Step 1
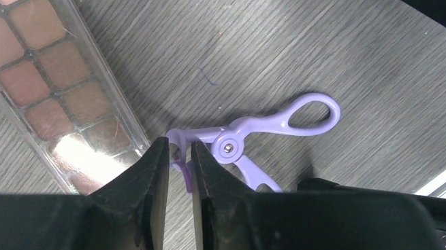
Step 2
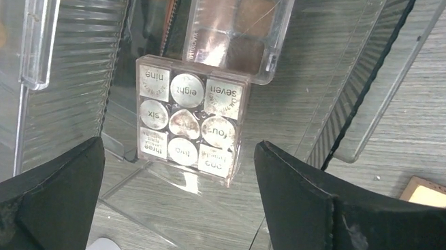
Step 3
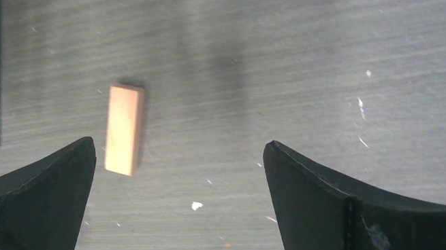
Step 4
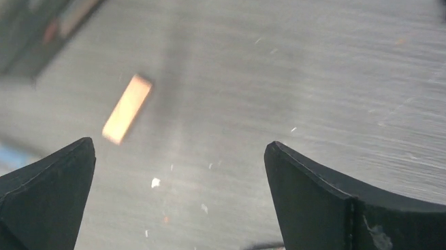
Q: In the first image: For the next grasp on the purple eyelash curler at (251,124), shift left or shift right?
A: right
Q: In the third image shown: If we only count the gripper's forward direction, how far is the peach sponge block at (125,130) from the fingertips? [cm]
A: 6.1cm
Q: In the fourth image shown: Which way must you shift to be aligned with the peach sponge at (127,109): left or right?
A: left
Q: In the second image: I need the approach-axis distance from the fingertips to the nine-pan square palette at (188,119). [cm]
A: 2.2cm
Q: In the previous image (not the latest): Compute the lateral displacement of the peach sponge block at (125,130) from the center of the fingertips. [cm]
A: left by 4.5cm
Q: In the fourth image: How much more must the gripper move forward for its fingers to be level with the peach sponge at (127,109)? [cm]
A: 13.5cm
